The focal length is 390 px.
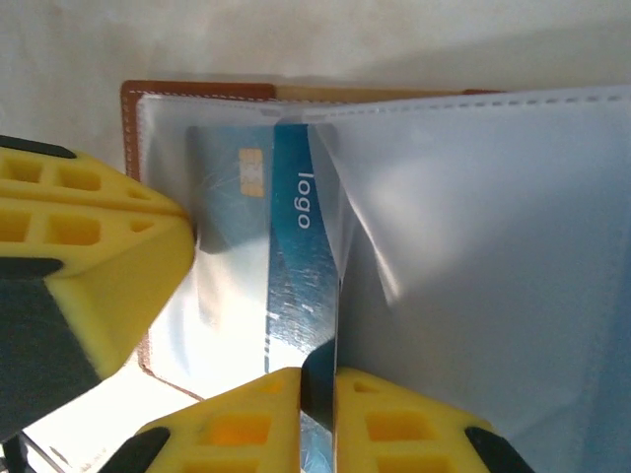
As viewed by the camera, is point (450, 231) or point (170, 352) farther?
point (170, 352)

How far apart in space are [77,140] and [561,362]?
0.170 m

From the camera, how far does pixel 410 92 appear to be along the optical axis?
79mm

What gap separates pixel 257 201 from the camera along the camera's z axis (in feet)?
0.342

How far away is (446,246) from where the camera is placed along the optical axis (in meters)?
0.081

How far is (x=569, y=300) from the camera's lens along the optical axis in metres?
0.070

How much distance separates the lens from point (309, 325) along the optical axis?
0.102 meters

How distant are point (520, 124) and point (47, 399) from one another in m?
0.114

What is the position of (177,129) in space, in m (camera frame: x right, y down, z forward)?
(-0.041, -0.033, 0.116)

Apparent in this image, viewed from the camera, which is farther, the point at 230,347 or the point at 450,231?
the point at 230,347

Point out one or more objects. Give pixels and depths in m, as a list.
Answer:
- blue credit card [297, 247]: 0.099 m

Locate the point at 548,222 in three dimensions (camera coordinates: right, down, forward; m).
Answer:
(0.042, -0.003, 0.070)

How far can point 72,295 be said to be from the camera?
0.074 meters

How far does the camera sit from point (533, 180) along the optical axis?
7.0 centimetres

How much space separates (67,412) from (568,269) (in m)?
0.253

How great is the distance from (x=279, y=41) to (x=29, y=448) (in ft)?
1.062

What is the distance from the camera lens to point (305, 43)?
0.089 metres

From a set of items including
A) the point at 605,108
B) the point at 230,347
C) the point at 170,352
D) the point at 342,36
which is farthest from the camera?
the point at 170,352
